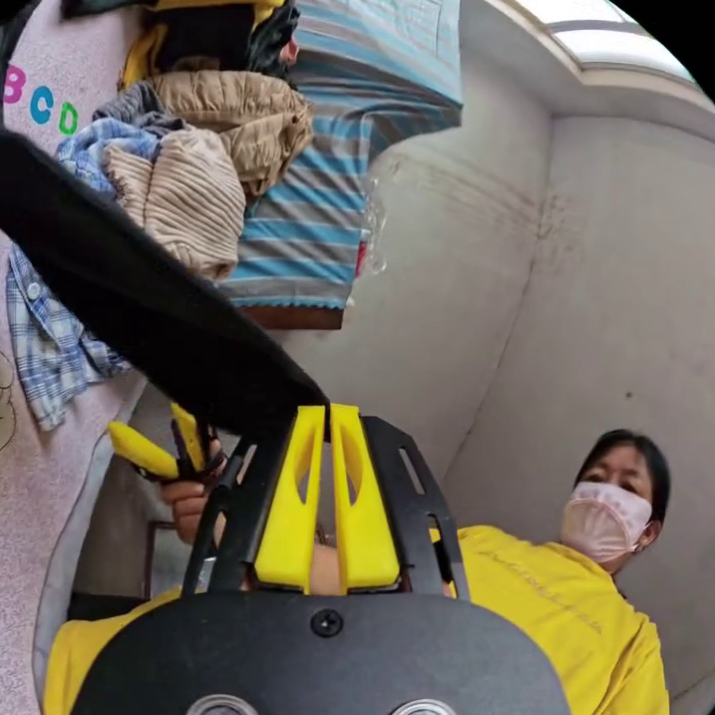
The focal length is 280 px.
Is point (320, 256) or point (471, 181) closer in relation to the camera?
point (320, 256)

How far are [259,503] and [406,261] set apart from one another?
1479 millimetres

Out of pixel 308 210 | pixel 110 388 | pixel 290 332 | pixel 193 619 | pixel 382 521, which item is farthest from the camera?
pixel 290 332

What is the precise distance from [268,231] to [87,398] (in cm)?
69.4

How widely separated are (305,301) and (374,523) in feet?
2.816

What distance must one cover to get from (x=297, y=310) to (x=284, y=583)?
2.855 ft

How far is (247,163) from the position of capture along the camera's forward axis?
548mm

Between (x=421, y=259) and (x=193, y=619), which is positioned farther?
(x=421, y=259)

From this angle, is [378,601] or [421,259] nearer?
[378,601]

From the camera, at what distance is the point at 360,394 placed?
1568 mm

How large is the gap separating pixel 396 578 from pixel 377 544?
10mm

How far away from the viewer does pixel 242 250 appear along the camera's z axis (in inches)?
29.60

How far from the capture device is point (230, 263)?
45.2cm

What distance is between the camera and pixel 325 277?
885mm

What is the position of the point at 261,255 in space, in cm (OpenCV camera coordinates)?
(-27.2, -30.9, 78.2)

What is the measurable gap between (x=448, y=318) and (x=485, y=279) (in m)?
0.342

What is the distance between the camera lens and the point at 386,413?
1.664 metres

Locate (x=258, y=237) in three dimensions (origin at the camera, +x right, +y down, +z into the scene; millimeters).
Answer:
(-274, -359, 761)

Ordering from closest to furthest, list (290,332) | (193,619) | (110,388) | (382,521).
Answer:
(193,619) → (382,521) → (110,388) → (290,332)

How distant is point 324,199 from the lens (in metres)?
0.804

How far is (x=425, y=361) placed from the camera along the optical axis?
164.7cm

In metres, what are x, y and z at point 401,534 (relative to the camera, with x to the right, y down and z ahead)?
(0.013, 0.046, 0.065)

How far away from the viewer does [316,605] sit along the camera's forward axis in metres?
0.041
